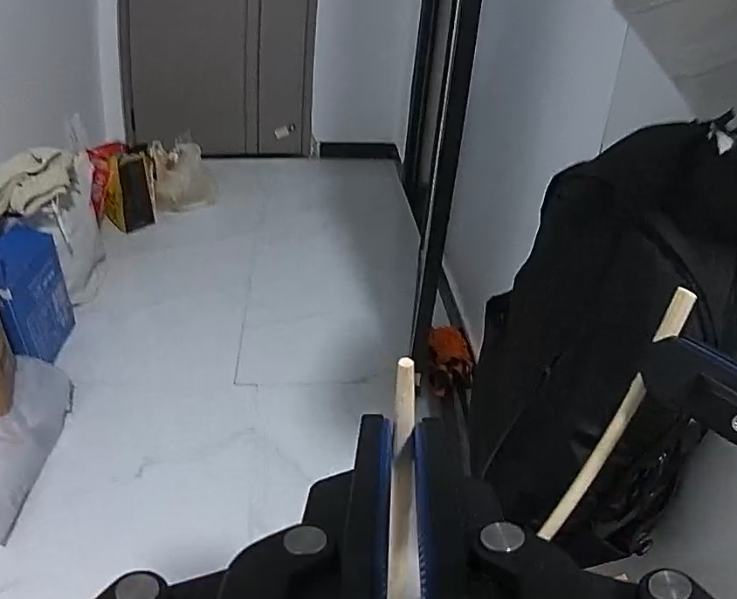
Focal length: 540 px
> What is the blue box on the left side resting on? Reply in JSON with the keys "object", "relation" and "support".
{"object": "blue box", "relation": "on", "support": "floor"}
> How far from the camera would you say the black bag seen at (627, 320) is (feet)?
1.2 feet
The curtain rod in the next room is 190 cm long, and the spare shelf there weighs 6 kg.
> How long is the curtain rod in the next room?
The curtain rod in the next room is 190 cm long.
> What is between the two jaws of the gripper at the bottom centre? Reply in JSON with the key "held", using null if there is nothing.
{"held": "light wooden stick"}
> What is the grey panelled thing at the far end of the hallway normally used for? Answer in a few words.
closing off a doorway
